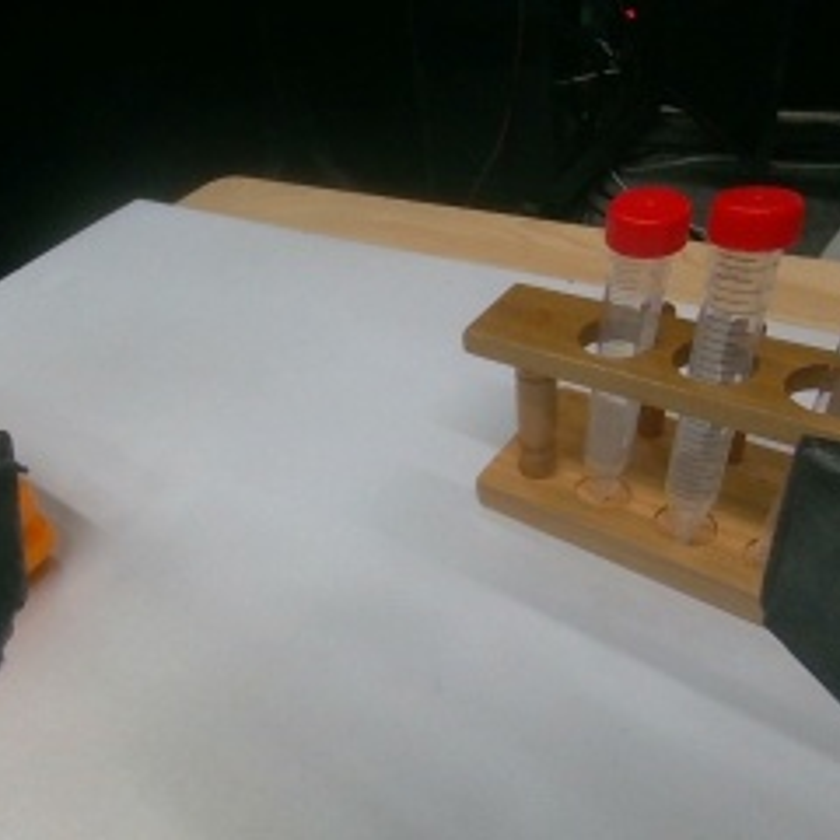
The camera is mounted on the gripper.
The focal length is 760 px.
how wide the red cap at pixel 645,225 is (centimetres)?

2.0

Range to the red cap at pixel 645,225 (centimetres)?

19.7

